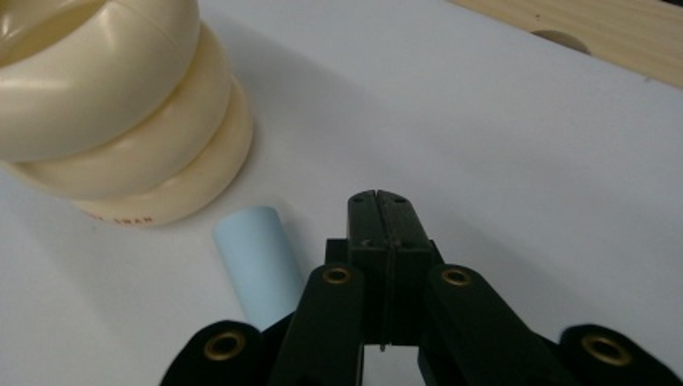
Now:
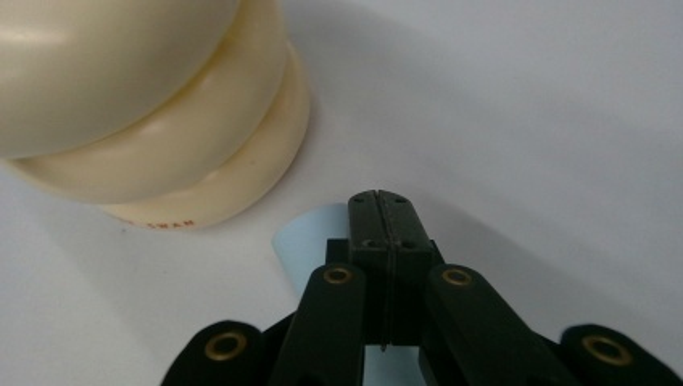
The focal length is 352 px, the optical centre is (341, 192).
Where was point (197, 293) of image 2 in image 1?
[152, 278]
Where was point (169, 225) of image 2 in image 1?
[132, 221]
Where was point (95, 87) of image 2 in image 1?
[86, 116]
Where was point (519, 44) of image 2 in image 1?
[420, 90]
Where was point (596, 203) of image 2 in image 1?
[463, 211]
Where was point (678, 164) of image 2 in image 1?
[520, 185]
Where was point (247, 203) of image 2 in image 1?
[197, 205]
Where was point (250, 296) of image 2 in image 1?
[196, 280]
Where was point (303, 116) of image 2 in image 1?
[246, 139]
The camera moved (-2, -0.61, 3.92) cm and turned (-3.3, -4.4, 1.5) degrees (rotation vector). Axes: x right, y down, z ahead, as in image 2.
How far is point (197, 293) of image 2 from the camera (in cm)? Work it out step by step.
Same point in image 1: (152, 278)
Lens distortion: small
With the camera's turn undone = (152, 278) rotated by (3.3, 4.4, -1.5) degrees = (189, 258)
Disparity in y = 258 − 293 = -35 px
Pixels from centre = 258 − 192 = 66 px
Depth = (focal length × move down − pixels from centre × move ahead) ÷ disparity = (352 × (-0.61) − 66 × 3.92) ÷ (-35) = (-214.72 − 258.72) ÷ (-35) = -473.44 ÷ (-35) = 13.5 cm
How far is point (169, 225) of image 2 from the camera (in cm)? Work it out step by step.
Same point in image 1: (132, 221)
Lens distortion: small
With the camera's turn undone = (132, 221) rotated by (3.3, 4.4, -1.5) degrees = (168, 205)
Disparity in y = 205 − 225 = -20 px
Pixels from centre = 205 − 192 = 13 px
Depth = (focal length × move down − pixels from centre × move ahead) ÷ disparity = (352 × (-0.61) − 13 × 3.92) ÷ (-20) = (-214.72 − 50.96) ÷ (-20) = -265.68 ÷ (-20) = 13.3 cm
